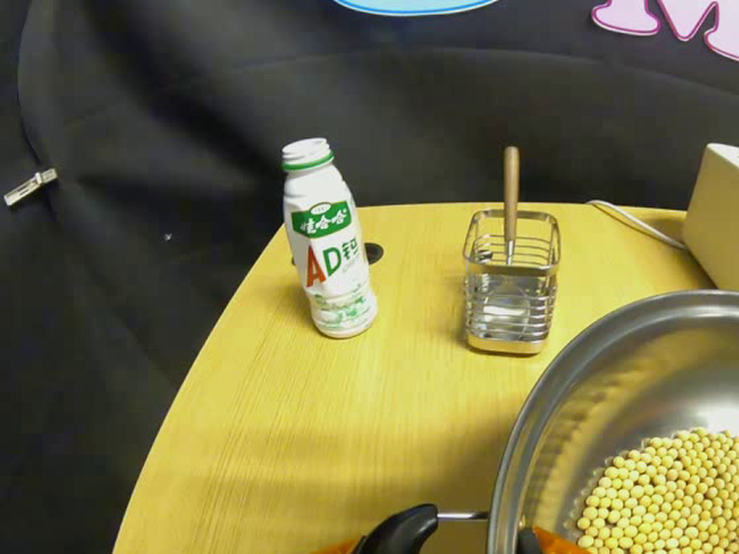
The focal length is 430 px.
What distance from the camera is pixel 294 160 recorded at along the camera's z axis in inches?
12.58

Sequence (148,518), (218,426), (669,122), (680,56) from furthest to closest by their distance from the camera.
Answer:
(669,122) → (680,56) → (218,426) → (148,518)

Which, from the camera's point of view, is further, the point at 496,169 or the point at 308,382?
the point at 496,169

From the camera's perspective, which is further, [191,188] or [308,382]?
[191,188]

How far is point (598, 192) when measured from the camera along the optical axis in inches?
27.31

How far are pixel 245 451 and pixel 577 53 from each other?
737 millimetres

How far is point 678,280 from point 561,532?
41.6 centimetres

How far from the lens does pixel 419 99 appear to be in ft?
2.060

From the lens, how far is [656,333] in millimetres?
164

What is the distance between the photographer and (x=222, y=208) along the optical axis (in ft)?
2.337

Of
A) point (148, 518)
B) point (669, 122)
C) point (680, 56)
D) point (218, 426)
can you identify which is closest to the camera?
point (148, 518)

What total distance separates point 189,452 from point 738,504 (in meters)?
0.382

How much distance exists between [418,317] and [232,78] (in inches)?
20.39

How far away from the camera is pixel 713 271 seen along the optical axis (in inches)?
15.38

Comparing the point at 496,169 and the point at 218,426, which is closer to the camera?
the point at 218,426

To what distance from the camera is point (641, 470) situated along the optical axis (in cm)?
15.8

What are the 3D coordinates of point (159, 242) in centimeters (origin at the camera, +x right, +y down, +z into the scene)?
(-38.8, -8.6, 71.9)

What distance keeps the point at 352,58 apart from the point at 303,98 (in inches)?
4.01

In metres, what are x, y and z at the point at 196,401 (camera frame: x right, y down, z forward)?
(-0.162, 0.118, 0.352)

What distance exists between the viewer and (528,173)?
695 millimetres

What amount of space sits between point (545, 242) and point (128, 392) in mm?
685

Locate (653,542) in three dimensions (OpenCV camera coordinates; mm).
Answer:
(123, 132, 123)

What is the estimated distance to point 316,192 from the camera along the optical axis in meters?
0.328
